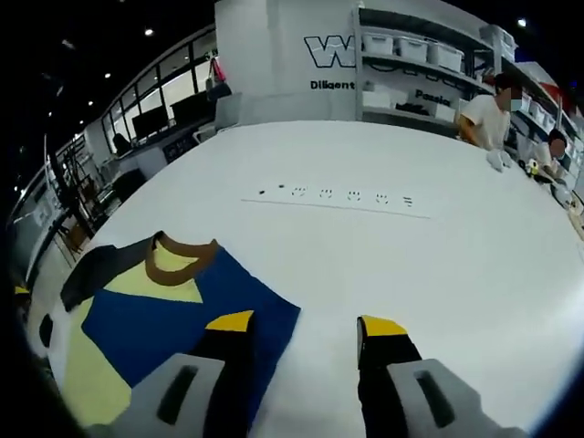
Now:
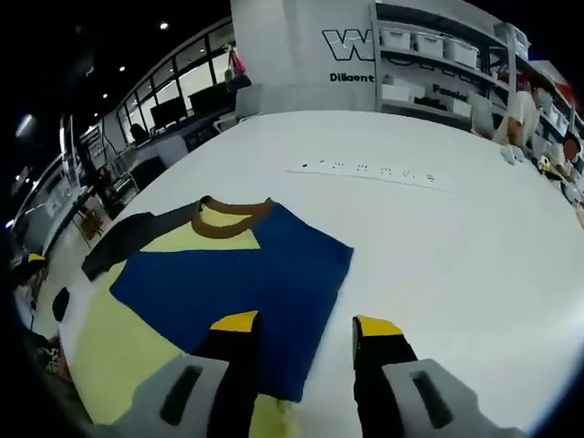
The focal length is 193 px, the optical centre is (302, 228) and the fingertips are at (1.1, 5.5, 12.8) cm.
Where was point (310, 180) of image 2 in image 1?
[265, 211]
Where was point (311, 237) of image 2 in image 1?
[254, 291]
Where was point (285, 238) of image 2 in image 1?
[227, 290]
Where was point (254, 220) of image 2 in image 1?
[199, 266]
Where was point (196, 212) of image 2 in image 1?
[150, 250]
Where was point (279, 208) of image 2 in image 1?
[223, 253]
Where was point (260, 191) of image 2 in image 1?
[212, 226]
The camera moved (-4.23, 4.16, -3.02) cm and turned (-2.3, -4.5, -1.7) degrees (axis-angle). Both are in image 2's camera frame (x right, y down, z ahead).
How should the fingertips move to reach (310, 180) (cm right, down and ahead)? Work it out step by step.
In image 1: (265, 211)
Lens distortion: small
With the camera's turn undone = (265, 211) rotated by (2.3, 4.5, 1.7) degrees = (281, 203)
Parallax in x = 281 - 310 = -29 px
Pixels from centre = 281 - 302 = -21 px
Depth = (focal length × move right - pixels from centre × move ahead) / parallax = (193 × (-4.23) - (-21) × (-3.02)) / (-29) = (-816.39 - 63.42) / (-29) = -879.81 / (-29) = 30.3 cm
Right of the camera ≈ 1.3 cm
Down from the camera ≈ -7.8 cm
From the fingertips = (right, down, depth) - fingertips = (1.3, -7.8, 30.3) - (1.1, 5.5, 12.8) = (0.2, -13.3, 17.5) cm
Is that point where the fingertips would close? no
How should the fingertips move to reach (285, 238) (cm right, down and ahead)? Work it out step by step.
In image 1: (227, 290)
Lens distortion: too large to triangulate
Estimated depth ≈ 20.7 cm
Right of the camera = (x - centre x) × depth / focal length = (285 - 302) × 20.7 / 193 = -1.8 cm
Down from the camera = (y - centre y) × depth / focal length = (238 - 228) × 20.7 / 193 = 1.1 cm
From the fingertips = (right, down, depth) - fingertips = (-1.8, 1.1, 20.7) - (1.1, 5.5, 12.8) = (-2.9, -4.4, 7.9) cm
Is that point where the fingertips would close? no
